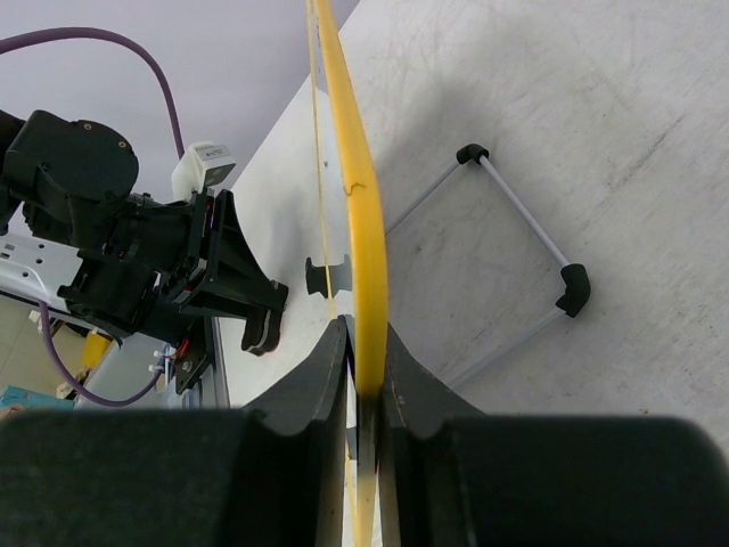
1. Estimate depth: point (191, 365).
Looks like 51.4 cm.
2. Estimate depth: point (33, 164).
Looks like 27.9 cm.
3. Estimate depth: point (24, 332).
Looks like 257.6 cm.
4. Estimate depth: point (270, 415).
Looks like 7.2 cm.
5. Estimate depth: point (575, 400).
Looks like 19.7 cm.
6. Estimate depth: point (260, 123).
Looks like 77.0 cm.
